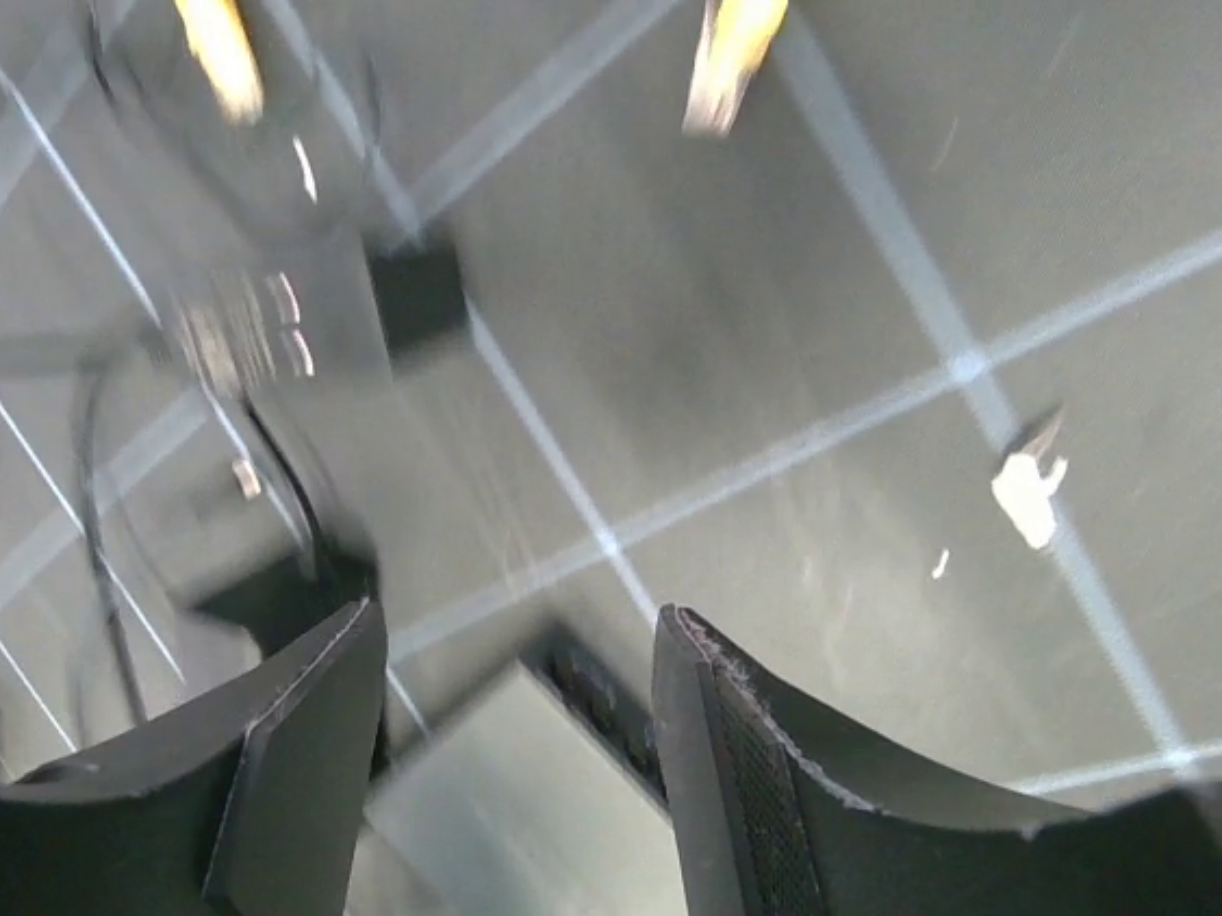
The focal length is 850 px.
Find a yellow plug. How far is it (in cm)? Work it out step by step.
Location: (728, 64)
Endpoints: (695, 58), (757, 70)
Span in the image = √((757 − 695)² + (70 − 58)²) = 63 px
Physical span ≈ 1.5 cm
Depth = focal length × physical span ÷ span in the image = 850 × 1.5 ÷ 63 = 20.2 cm
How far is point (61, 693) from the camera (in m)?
0.403
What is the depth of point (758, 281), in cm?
20.7
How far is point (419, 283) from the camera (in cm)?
21.8
